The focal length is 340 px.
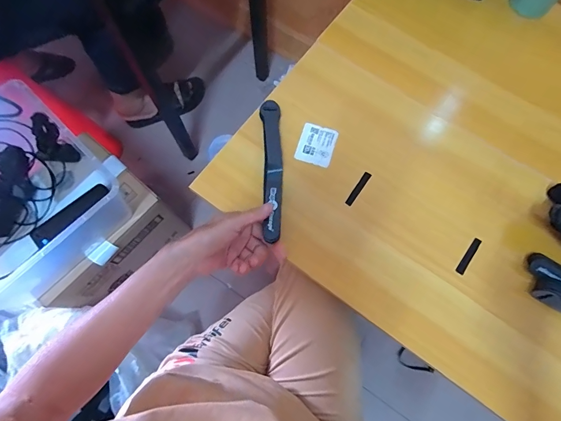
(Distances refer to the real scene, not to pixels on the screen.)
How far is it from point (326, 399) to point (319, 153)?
322 millimetres

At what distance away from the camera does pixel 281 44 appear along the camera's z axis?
1.01m

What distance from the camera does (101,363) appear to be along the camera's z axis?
1.125ft

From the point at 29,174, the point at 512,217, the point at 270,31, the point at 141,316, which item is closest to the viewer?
the point at 141,316

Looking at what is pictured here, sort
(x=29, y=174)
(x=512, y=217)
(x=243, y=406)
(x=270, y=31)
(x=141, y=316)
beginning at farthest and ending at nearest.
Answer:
1. (x=270, y=31)
2. (x=29, y=174)
3. (x=512, y=217)
4. (x=141, y=316)
5. (x=243, y=406)

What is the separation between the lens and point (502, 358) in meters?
0.40

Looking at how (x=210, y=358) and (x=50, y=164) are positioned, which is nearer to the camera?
(x=210, y=358)

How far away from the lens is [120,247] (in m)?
0.70

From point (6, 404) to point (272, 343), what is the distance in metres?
0.29

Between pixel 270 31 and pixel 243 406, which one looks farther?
pixel 270 31

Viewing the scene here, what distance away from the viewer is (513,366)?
1.290ft

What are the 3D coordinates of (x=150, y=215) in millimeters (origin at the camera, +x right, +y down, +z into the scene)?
(-267, 10, 700)

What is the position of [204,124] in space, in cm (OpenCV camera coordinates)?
(-24.2, -27.2, 108.2)

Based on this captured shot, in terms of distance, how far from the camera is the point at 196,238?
37.6 centimetres

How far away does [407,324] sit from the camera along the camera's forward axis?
0.45 metres

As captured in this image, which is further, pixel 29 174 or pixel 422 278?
pixel 29 174

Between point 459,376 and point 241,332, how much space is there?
0.29 m

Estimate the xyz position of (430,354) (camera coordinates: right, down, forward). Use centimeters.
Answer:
(19.1, 18.3, 43.5)

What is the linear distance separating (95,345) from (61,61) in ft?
3.12

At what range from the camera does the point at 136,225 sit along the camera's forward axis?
0.69 m

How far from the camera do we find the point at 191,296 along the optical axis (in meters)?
0.88

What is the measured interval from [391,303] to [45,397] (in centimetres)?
40.0

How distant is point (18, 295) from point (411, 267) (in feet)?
2.39
